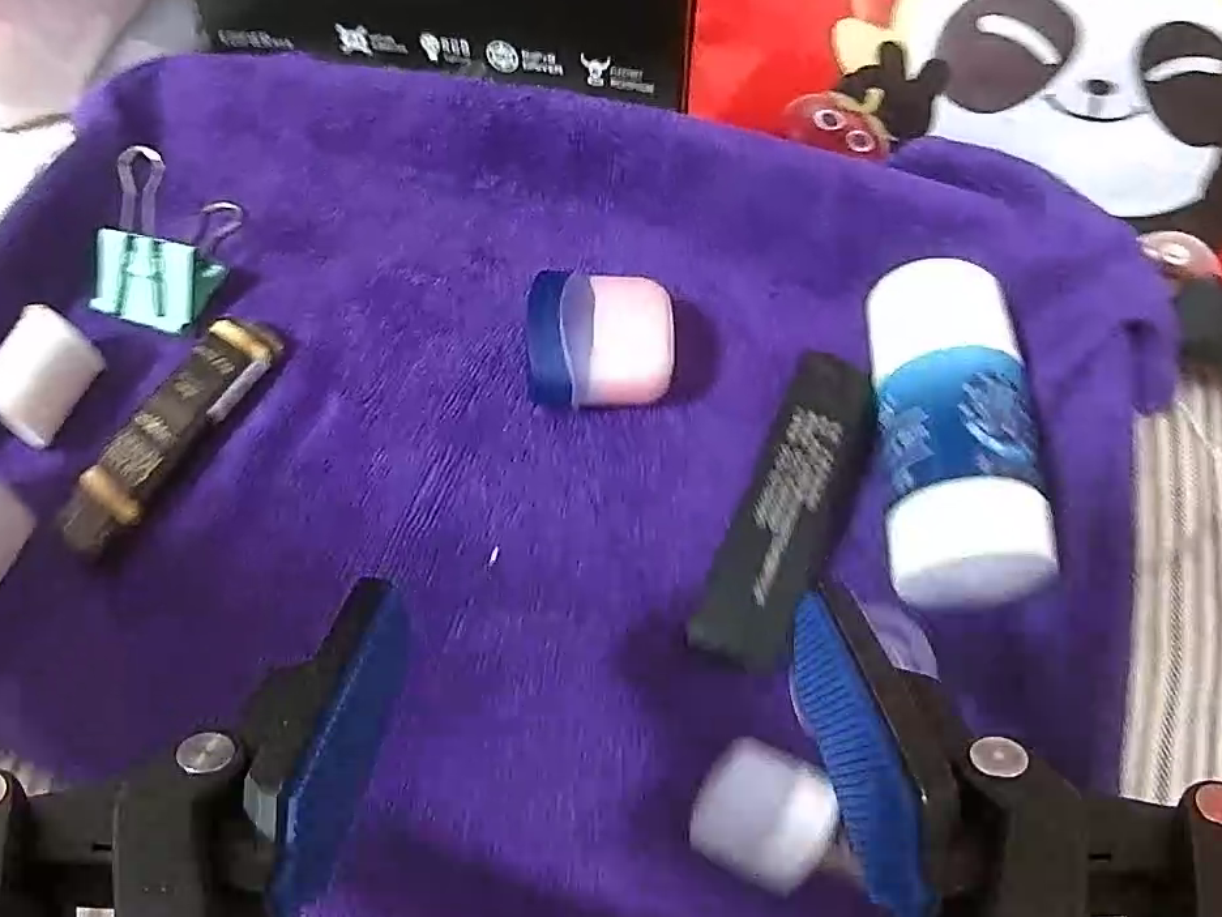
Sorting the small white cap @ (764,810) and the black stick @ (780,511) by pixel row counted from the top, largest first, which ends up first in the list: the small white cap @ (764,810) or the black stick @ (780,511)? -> the small white cap
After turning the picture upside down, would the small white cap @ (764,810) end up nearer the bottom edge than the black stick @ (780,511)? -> no
